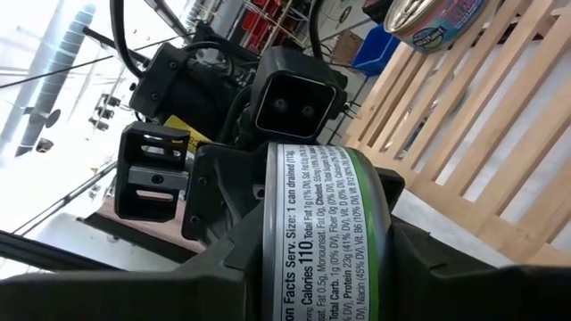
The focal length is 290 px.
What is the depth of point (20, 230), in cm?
285.6
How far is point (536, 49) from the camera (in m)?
0.18
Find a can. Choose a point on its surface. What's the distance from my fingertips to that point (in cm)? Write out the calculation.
Where the fingertips would meet: pixel (316, 210), depth ≈ 10.9 cm
Can: pixel (426, 22), depth ≈ 23.1 cm
Ahead = object depth - fingertip depth = 23.1 - 10.9 = 12.2 cm
Right of the fingertips ≈ 10.1 cm
Down from the fingertips ≈ -13.0 cm
Straight-line distance = √(ahead² + right² + down²) = √(12.2² + 10.1² + (-13.0)²) = 20.5 cm
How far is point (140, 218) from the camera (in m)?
0.18
